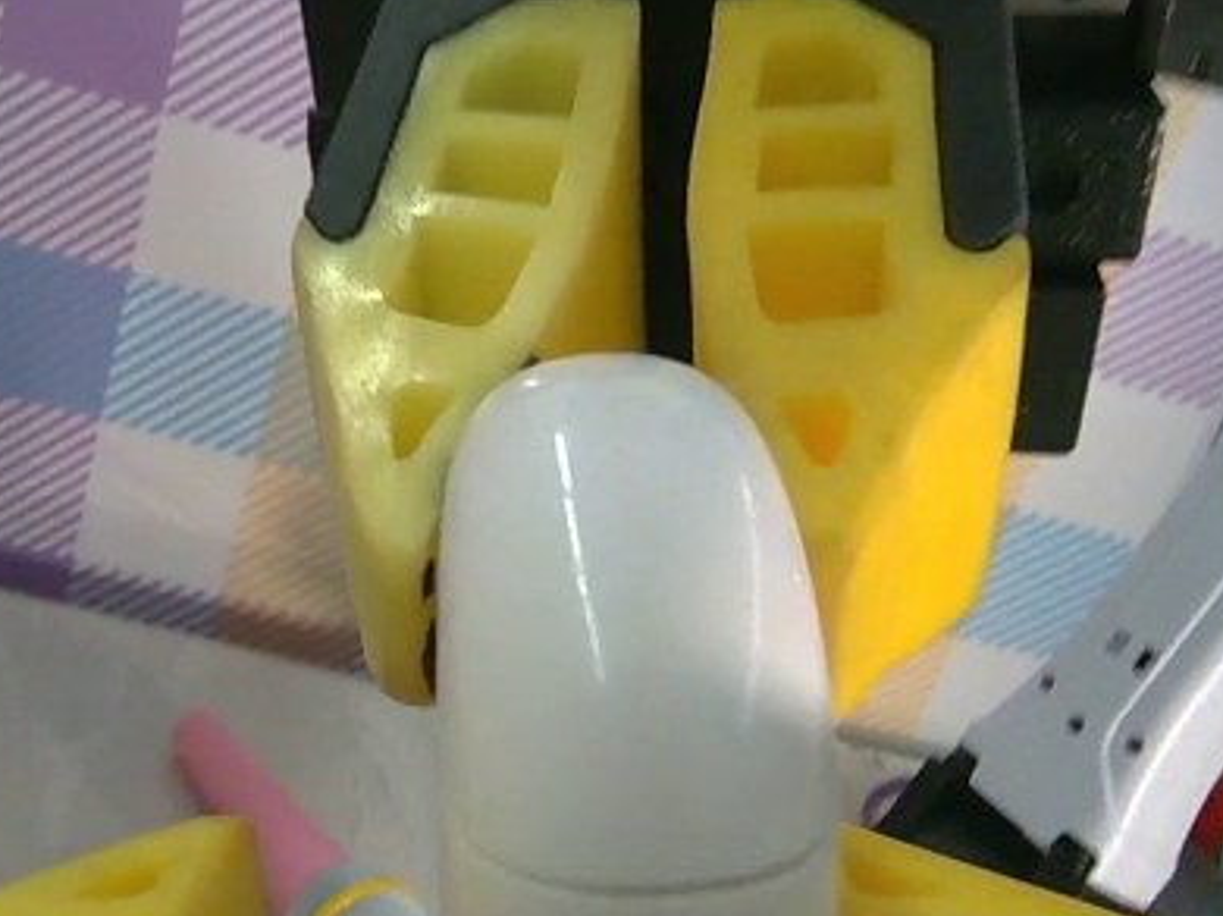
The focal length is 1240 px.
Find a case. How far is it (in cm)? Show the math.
Location: (631, 763)
Endpoints: (442, 768), (834, 756)
Size in pixels = sqrt((834 - 442)**2 + (768 - 756)**2) = 392 px
Actual size ~ 2.1 cm
Distance = focal length * actual size / size in pixels = 1240 * 2.1 / 392 = 6.6 cm
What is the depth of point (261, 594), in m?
0.73
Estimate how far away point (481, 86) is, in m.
0.11
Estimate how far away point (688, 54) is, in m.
0.13
